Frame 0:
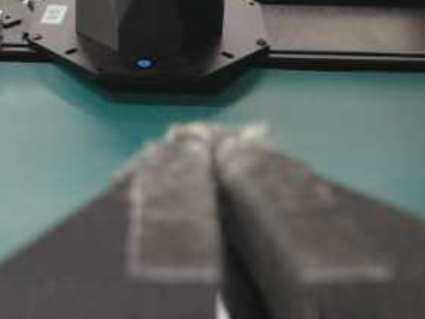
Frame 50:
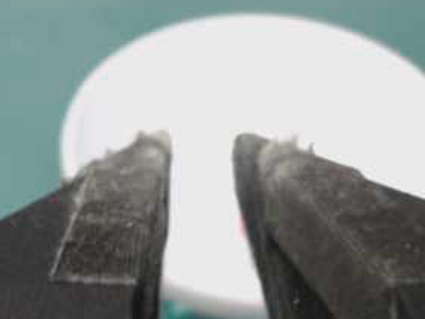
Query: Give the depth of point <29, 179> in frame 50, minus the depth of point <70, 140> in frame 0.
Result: -25.4 cm
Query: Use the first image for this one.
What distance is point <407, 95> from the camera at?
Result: 79.6 cm
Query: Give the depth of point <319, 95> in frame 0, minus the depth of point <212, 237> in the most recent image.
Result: 37.3 cm
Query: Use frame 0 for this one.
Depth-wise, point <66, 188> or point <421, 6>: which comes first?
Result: point <66, 188>
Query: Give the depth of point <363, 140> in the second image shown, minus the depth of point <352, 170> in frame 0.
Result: -26.8 cm
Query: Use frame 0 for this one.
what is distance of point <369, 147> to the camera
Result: 72.8 cm
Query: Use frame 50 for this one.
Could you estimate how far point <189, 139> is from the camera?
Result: 44.5 cm
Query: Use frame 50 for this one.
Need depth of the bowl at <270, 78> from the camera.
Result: 45.1 cm
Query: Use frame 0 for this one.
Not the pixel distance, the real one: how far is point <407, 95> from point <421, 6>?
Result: 17.1 cm
